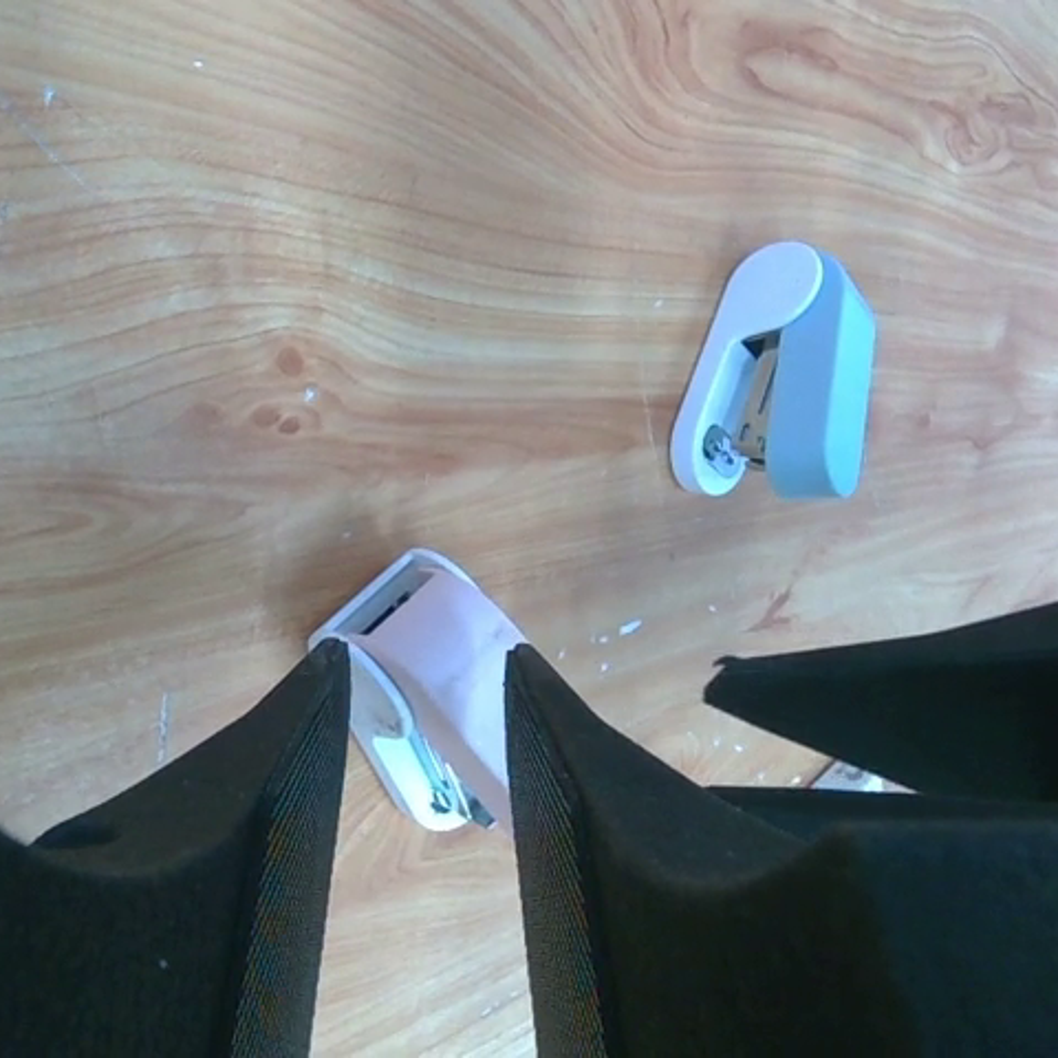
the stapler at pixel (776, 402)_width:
4.2 centimeters.
